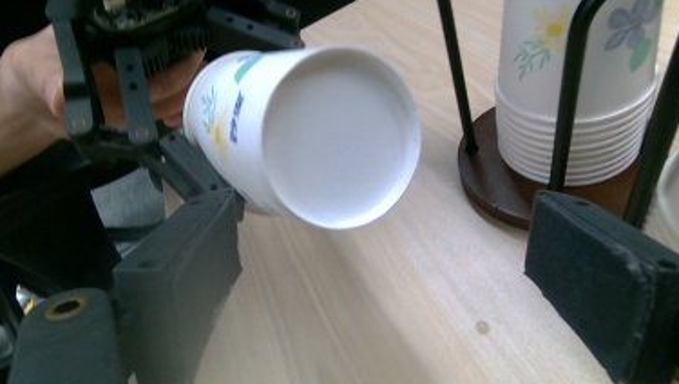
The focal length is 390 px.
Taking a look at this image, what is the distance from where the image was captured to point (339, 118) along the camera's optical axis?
11.2cm

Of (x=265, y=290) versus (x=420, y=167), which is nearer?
(x=265, y=290)

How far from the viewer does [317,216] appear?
0.365 ft

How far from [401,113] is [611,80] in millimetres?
105

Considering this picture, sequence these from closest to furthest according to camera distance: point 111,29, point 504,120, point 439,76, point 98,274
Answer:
1. point 111,29
2. point 504,120
3. point 439,76
4. point 98,274

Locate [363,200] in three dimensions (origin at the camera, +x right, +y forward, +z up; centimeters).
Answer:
(0.7, 11.9, -0.2)

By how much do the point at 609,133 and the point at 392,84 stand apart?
0.410 ft

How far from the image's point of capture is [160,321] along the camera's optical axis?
63 mm

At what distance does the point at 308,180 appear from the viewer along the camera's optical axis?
11.0cm

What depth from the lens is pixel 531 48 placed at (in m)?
0.164

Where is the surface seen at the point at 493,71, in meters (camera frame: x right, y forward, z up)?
(0.122, 0.306, 0.095)

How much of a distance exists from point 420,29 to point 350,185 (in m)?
0.323

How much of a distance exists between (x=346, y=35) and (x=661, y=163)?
36.5cm

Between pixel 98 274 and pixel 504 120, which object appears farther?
pixel 98 274

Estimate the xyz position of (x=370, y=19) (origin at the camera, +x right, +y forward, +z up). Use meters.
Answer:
(0.035, 0.441, 0.196)

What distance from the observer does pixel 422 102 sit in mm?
310

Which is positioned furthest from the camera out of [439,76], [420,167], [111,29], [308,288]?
[439,76]

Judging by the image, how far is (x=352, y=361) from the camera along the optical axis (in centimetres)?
19.7

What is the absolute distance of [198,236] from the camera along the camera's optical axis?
74 mm

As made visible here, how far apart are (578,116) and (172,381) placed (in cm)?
18.4

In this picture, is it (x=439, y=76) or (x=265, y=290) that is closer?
(x=265, y=290)

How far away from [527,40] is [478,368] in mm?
145

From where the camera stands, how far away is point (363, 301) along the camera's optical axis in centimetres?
21.6
